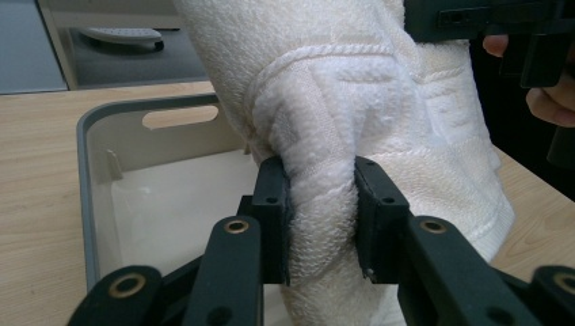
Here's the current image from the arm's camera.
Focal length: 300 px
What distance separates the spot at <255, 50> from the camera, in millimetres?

Estimated at 92 millimetres.

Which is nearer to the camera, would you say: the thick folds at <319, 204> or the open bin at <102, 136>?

Pretty sure it's the thick folds.

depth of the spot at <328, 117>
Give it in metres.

I'd say 0.090 metres.

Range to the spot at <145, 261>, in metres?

Estimated at 0.271 metres.

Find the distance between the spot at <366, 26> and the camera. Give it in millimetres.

107 millimetres, roughly.

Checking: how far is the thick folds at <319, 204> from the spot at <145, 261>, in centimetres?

Approximately 24.5 centimetres.

